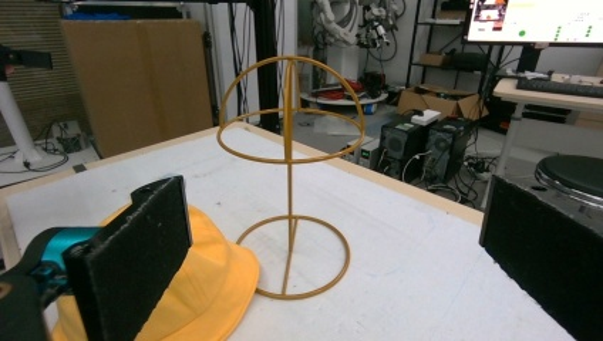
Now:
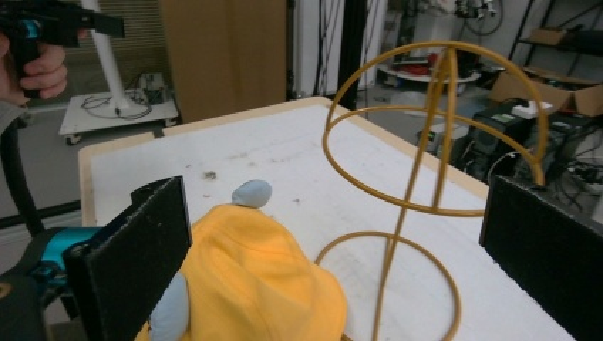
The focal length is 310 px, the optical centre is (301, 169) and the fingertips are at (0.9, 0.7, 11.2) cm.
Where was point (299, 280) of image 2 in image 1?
[215, 246]
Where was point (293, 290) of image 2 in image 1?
[209, 253]
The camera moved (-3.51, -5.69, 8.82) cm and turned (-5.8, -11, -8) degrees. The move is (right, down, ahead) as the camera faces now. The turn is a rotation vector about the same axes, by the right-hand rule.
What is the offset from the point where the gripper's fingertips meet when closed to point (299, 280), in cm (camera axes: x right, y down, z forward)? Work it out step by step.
In image 1: (215, 246)
Lens distortion: small
Corrected for the turn = (215, 246) rotated by (5.8, 11, 8) degrees = (270, 203)
Shift in y = 203 - 280 = -77 px
Pixels from centre = 203 - 169 = 34 px
Depth = (focal length * move down - pixels from centre * move ahead) / shift = (310 * (-5.69) - 34 * 8.82) / (-77) = (-1763.9 - 299.88) / (-77) = -2063.78 / (-77) = 26.8 cm
Right of the camera = (x - centre x) * depth / focal length = (299 - 301) * 26.8 / 310 = -0.2 cm
Down from the camera = (y - centre y) * depth / focal length = (280 - 169) * 26.8 / 310 = 9.6 cm
From the fingertips = (right, down, depth) - fingertips = (-0.2, 9.6, 26.8) - (0.9, 0.7, 11.2) = (-1.1, 8.9, 15.6) cm
Between the fingers? no
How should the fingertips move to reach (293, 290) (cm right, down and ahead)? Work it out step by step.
In image 1: (209, 253)
Lens distortion: small
Corrected for the turn = (209, 253) rotated by (5.8, 11, 8) degrees = (264, 209)
Shift in y = 209 - 290 = -81 px
Pixels from centre = 209 - 169 = 40 px
Depth = (focal length * move down - pixels from centre * move ahead) / shift = (310 * (-5.69) - 40 * 8.82) / (-81) = (-1763.9 - 352.8) / (-81) = -2116.7 / (-81) = 26.1 cm
Right of the camera = (x - centre x) * depth / focal length = (293 - 301) * 26.1 / 310 = -0.7 cm
Down from the camera = (y - centre y) * depth / focal length = (290 - 169) * 26.1 / 310 = 10.2 cm
From the fingertips = (right, down, depth) - fingertips = (-0.7, 10.2, 26.1) - (0.9, 0.7, 11.2) = (-1.6, 9.5, 14.9) cm
Between the fingers? no
